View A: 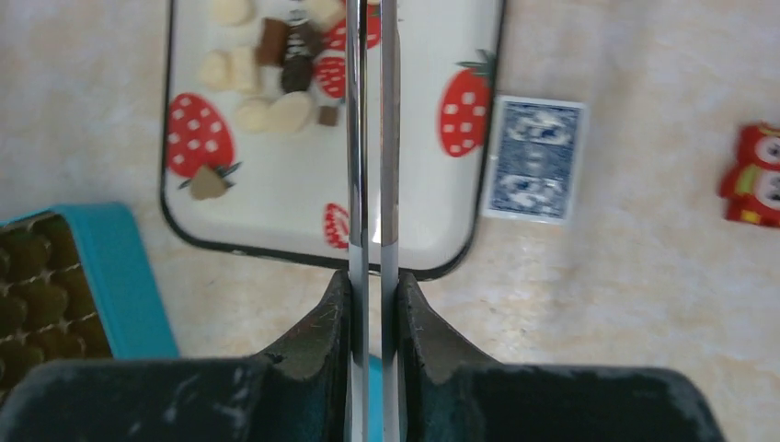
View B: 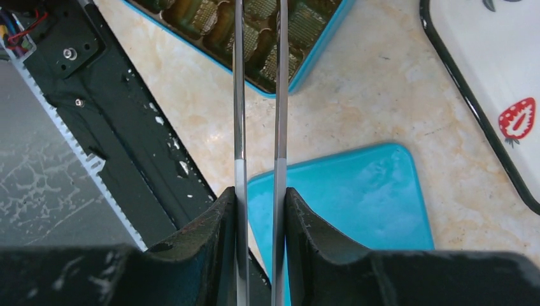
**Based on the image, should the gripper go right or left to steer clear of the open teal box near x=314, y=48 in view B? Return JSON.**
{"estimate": "left"}

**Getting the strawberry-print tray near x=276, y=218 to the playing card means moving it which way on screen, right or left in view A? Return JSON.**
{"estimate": "right"}

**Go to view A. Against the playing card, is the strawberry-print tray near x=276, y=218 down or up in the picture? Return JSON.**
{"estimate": "down"}

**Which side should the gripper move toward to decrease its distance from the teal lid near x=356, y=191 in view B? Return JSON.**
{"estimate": "right"}

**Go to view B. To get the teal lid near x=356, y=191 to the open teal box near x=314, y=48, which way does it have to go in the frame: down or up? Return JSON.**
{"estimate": "up"}

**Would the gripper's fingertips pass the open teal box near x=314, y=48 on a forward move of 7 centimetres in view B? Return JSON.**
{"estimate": false}

